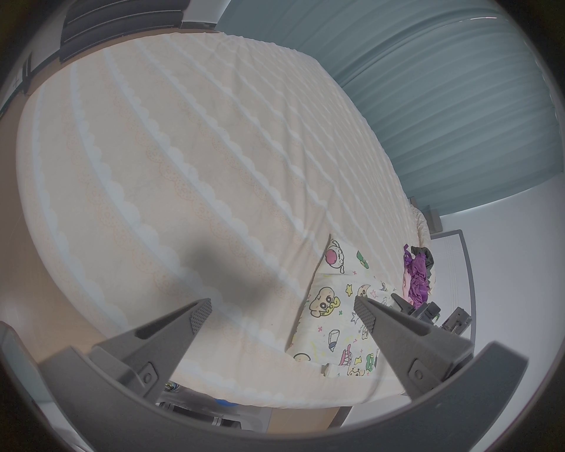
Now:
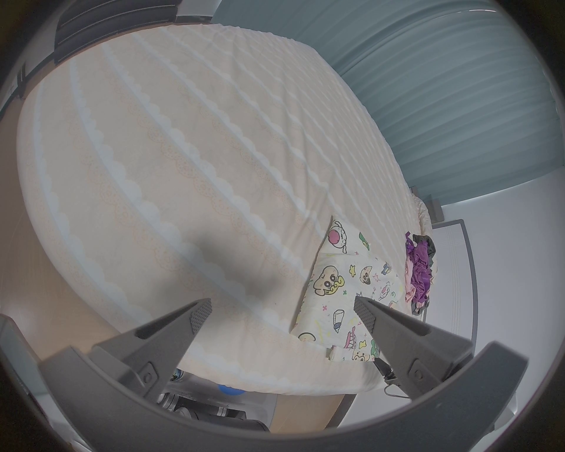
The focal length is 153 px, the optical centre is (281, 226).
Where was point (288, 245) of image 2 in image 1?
[286, 267]
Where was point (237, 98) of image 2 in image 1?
[238, 114]
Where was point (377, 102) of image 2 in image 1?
[377, 113]
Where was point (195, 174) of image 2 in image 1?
[193, 196]
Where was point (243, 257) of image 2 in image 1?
[240, 280]
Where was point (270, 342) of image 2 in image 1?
[266, 361]
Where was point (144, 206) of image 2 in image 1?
[143, 229]
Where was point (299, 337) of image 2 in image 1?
[294, 357]
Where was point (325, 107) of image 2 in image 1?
[325, 121]
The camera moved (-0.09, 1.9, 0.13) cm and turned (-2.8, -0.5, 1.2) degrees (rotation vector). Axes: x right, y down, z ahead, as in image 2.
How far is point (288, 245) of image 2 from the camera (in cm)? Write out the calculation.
Match in image 1: (286, 267)
Lens distortion: small
Without the rotation = (286, 267) rotated by (2.8, 0.5, -1.2) degrees = (288, 259)
Disparity in y = 259 - 245 = 14 px
Pixels from centre = 259 - 226 = 33 px
Depth = (focal length × move down - pixels from centre × move ahead) / disparity = (153 × 1.9 - 33 × 0.13) / 14 = (290.7 - 4.29) / 14 = 286.41 / 14 = 20.5 cm
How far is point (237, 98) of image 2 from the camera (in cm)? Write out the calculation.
Match in image 1: (238, 114)
Lens distortion: too large to triangulate
Depth ≈ 20.5 cm
